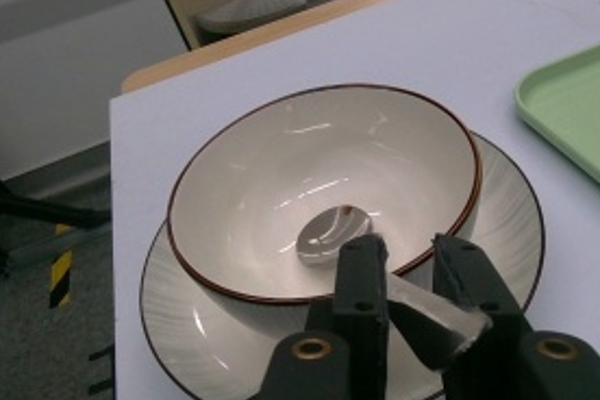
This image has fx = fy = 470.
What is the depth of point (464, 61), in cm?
33.9
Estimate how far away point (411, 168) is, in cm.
20.4
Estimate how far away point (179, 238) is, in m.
0.169
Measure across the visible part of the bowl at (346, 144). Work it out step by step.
True size ~ 11.4 cm
Edges: (167, 234), (476, 150)
Size in the image = sqrt((476 - 167)**2 + (234 - 150)**2) = 320 px
